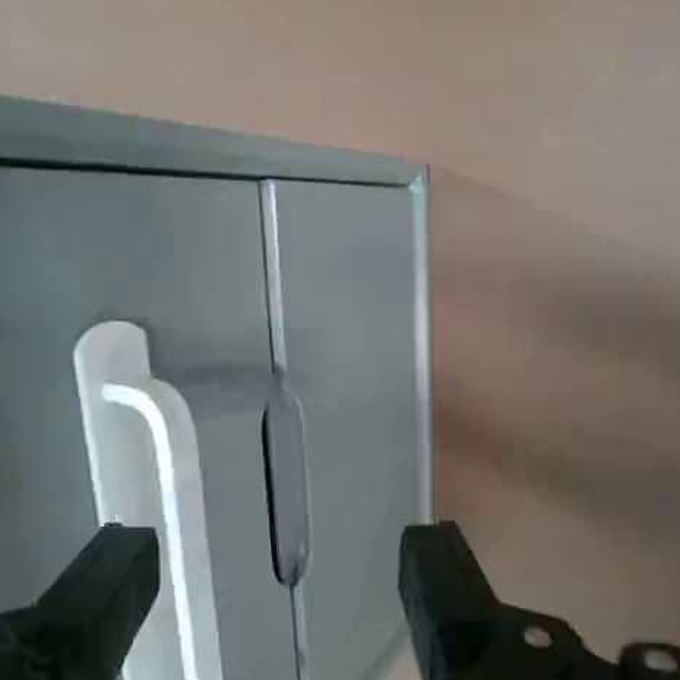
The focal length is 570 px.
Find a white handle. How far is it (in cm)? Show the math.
Location: (144, 464)
Endpoints: (100, 520), (204, 505)
Span in pixels = sqrt((204 - 100)^2 + (520 - 505)^2) = 105 px
Real span ≈ 3.9 cm
Distance from the camera = focal length * real span / span in pixels = 570 * 3.9 / 105 = 21.2 cm
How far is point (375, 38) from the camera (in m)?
0.387
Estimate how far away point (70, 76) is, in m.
0.582
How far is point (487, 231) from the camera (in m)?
0.370
